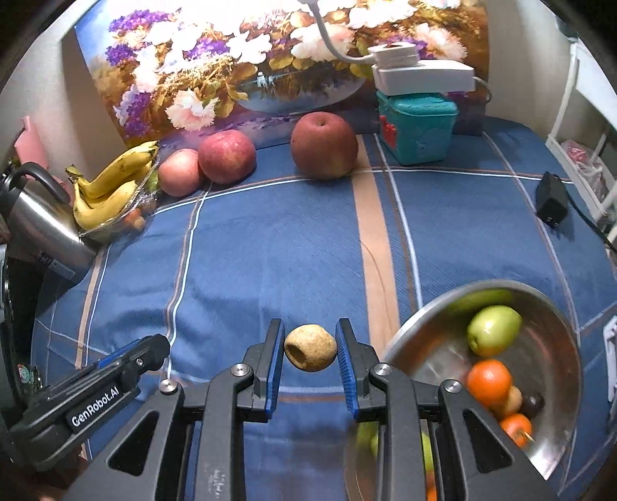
Operator: the camera and the green pear-shaped fruit at x=494, y=330 more than 30 cm apart?
Robot: No.
Operator: I'd like the distance from the camera to the spot at pixel x=378, y=251. (in cm)
Robot: About 20.5 cm.
Operator: Which sits closer to the camera, the small tan pitted fruit at x=311, y=347 or the teal box at x=417, y=127, in this frame?
Robot: The small tan pitted fruit.
Operator: Can you tell how far the blue striped cloth at x=278, y=247 is from the camera? (in cm)
Robot: About 22.9 cm.
